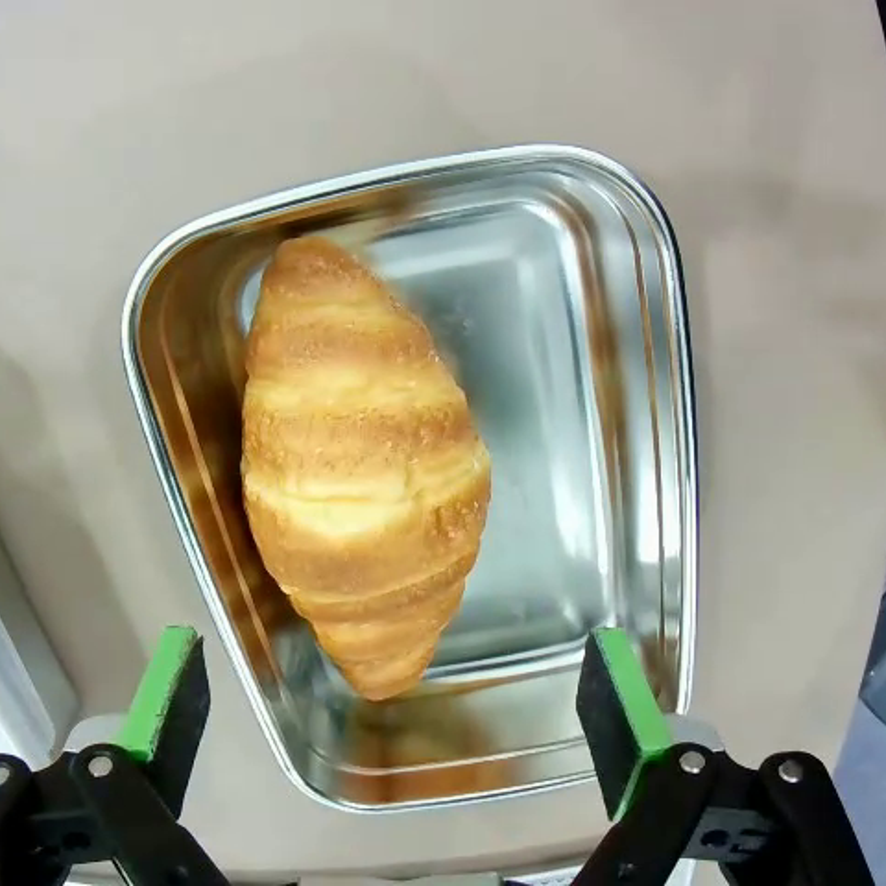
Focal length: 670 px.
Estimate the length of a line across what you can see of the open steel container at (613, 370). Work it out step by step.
True size ≈ 13.1 cm
Edge pixels: (179, 535), (695, 435)
Size in the image = sqrt((695 - 179)^2 + (535 - 435)^2) = 526 px
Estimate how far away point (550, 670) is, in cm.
22.9
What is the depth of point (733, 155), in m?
0.174
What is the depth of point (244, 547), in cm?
18.7
